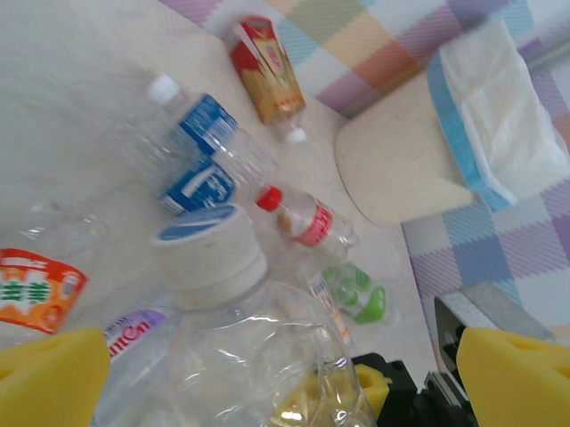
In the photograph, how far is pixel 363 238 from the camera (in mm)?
619

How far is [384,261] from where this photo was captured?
643 mm

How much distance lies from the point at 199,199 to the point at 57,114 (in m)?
0.144

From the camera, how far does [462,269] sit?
699 millimetres

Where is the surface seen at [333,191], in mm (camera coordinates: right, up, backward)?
(92, 39, -598)

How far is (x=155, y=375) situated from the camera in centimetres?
24.1

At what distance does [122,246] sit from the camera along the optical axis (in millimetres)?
304

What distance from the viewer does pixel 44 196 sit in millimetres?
273

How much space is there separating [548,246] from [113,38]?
736 millimetres

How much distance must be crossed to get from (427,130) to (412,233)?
32.5 centimetres

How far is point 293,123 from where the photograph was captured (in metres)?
0.500

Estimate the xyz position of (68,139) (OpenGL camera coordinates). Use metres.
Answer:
(-0.184, 0.066, -0.302)

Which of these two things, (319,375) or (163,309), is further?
(163,309)

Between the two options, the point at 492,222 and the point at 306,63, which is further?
the point at 492,222

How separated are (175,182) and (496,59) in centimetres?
44.0

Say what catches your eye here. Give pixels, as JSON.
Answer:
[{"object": "wide white cap", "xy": [210, 254]}]

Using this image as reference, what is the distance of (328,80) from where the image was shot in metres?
0.649

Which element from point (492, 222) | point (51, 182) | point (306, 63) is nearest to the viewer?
point (51, 182)
